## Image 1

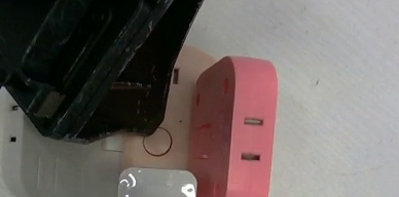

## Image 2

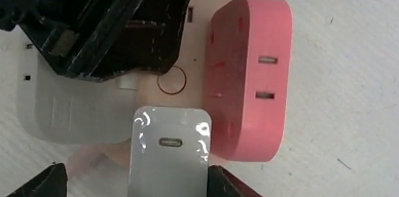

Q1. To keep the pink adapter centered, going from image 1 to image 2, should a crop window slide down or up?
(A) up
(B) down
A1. A

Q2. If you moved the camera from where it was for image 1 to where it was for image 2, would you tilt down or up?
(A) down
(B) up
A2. A

